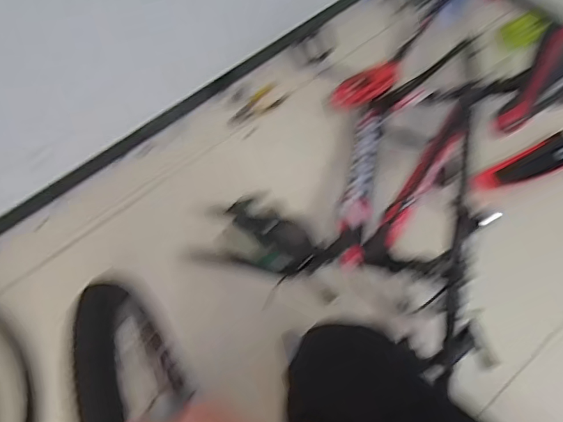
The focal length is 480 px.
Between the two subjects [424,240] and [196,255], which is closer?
[424,240]

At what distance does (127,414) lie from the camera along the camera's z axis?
45.0 cm

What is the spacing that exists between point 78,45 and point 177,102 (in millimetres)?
236

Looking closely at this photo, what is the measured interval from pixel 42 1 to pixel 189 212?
19.43 inches

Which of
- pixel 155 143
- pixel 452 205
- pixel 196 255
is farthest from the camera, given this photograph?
pixel 155 143

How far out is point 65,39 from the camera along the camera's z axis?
95.4cm

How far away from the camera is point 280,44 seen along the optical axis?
1.203 m

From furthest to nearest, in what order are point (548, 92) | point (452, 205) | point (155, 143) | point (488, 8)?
1. point (488, 8)
2. point (155, 143)
3. point (548, 92)
4. point (452, 205)

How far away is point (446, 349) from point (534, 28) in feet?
2.878

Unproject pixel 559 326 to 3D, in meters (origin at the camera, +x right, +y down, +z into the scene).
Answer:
(0.674, 0.280, 1.194)

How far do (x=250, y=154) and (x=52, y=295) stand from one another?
50.0 centimetres

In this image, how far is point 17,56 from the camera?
91.0cm

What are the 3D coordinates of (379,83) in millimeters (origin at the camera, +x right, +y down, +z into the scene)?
(220, -288, 1095)

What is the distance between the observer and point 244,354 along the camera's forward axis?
0.922 m

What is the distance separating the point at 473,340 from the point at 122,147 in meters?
0.815

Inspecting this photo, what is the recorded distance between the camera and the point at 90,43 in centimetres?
98.7

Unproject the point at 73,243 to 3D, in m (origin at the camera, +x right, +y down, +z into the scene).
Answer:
(-0.412, 0.064, 0.942)

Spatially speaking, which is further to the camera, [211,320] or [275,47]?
[275,47]

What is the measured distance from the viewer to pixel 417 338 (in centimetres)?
70.4

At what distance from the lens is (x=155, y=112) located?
1094 millimetres

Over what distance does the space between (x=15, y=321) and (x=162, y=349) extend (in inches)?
12.44

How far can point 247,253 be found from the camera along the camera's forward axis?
1.016 metres
